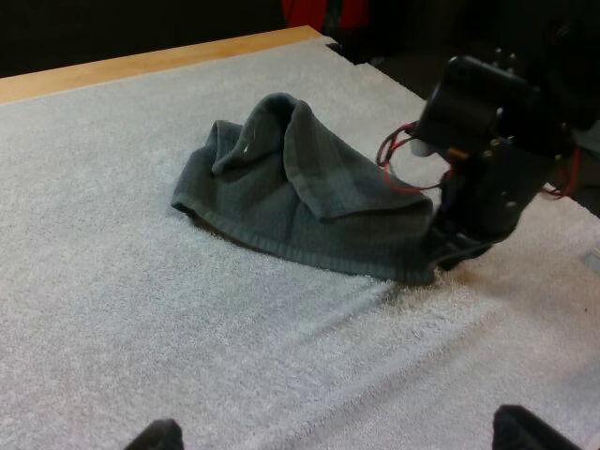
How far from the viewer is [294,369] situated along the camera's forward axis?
1.545 feet

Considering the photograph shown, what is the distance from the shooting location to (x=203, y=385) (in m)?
0.451

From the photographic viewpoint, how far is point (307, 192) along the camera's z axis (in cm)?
60.2

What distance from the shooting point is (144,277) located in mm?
517

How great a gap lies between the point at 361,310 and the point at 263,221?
13.9cm

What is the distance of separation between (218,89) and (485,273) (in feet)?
1.350

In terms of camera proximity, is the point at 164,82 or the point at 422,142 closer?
the point at 422,142

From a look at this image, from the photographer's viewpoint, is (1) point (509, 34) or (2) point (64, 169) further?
(1) point (509, 34)

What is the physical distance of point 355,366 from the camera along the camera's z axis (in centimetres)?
48.2

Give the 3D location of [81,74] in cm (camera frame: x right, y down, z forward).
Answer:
(-29.4, -20.4, 73.0)

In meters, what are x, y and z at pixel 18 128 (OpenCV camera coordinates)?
(-0.325, -0.117, 0.635)

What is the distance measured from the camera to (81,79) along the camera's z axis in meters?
0.723

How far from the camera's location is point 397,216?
0.602 m

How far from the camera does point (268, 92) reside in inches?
29.96

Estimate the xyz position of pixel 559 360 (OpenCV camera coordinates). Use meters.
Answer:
(0.221, 0.113, 0.516)

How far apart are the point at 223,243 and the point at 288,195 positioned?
0.310 feet

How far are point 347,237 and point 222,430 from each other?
0.753 feet

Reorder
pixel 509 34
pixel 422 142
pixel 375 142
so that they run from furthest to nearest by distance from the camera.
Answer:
pixel 509 34, pixel 375 142, pixel 422 142

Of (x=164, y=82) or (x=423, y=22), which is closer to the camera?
(x=164, y=82)

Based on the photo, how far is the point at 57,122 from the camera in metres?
0.652

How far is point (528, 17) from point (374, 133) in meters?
0.702

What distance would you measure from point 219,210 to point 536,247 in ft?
1.107

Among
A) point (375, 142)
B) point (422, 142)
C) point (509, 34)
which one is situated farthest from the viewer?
point (509, 34)
